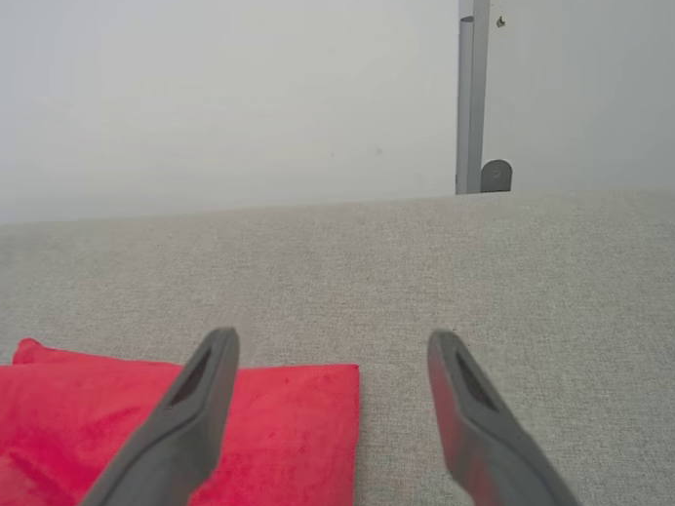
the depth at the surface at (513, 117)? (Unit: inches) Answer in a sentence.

Judging by eye, the surface at (513, 117) is 27.3 in from the camera.

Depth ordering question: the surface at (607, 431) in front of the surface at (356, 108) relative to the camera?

Yes.

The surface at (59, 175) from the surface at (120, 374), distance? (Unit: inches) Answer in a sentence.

The vector from the surface at (59, 175) to the surface at (120, 374) has a length of 25.0 in.

